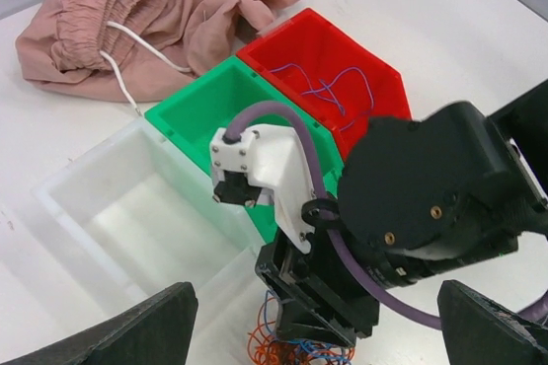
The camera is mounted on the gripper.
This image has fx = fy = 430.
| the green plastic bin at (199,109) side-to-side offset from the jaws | 5 in left |
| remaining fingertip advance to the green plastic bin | 12 in |
